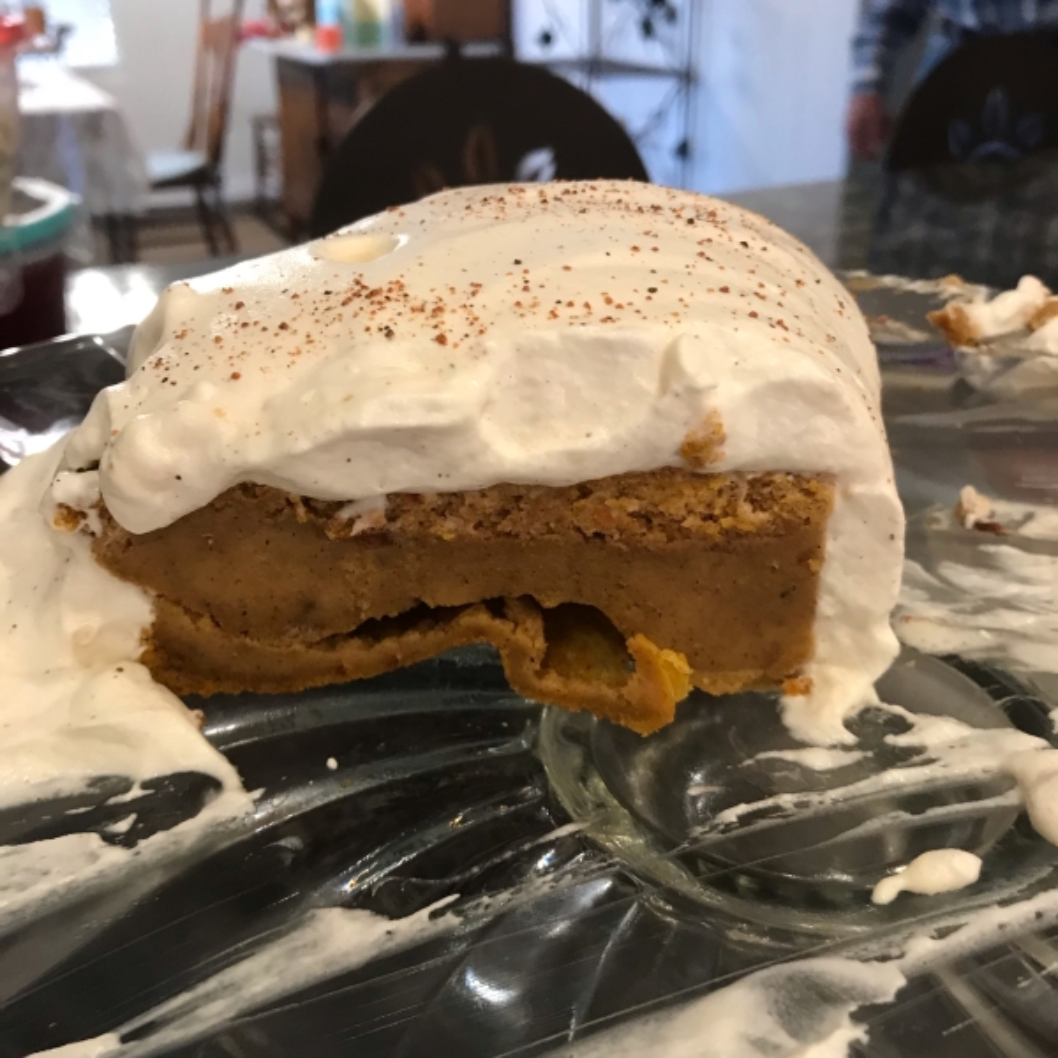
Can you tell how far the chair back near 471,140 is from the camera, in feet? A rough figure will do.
Around 7 feet.
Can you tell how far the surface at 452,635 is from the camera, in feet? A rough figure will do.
Around 4 feet.
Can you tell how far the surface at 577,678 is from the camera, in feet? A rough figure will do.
Around 4 feet.
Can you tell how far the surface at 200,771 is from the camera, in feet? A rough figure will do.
Around 4 feet.
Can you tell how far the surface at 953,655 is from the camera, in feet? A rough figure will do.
Around 4 feet.
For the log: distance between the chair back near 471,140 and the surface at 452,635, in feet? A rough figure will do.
Straight line: 3 feet.
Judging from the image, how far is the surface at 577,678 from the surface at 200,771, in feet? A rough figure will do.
It's about 1 foot.
